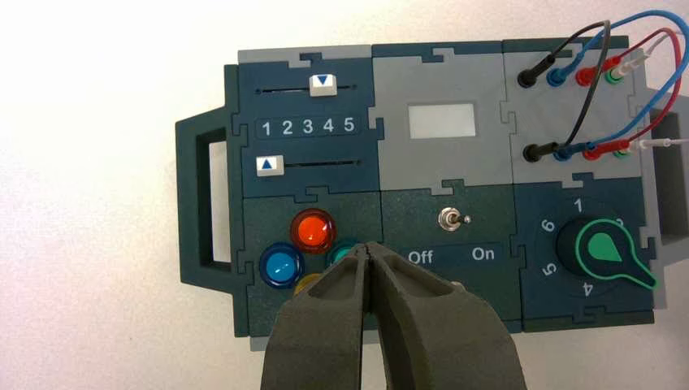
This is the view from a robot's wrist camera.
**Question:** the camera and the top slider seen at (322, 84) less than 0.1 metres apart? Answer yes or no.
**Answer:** no

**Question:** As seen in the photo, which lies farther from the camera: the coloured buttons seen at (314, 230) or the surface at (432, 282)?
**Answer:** the coloured buttons seen at (314, 230)

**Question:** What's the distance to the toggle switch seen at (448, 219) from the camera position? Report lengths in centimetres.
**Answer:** 25.6 centimetres

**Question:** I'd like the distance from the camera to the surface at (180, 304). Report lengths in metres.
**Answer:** 0.333 metres

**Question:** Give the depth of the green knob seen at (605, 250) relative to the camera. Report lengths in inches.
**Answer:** 9.3 inches

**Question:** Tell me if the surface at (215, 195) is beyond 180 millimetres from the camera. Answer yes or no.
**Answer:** yes

